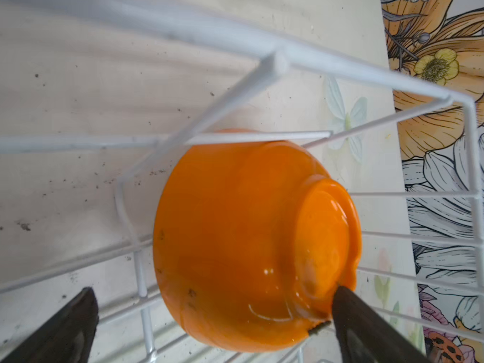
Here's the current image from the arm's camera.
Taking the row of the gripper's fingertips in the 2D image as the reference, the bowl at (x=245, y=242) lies above it.
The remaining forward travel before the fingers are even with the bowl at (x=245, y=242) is 0.008 m.
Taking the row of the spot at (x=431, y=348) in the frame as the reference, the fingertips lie above it.
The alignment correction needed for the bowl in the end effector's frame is 0.012 m right and 0.023 m up.
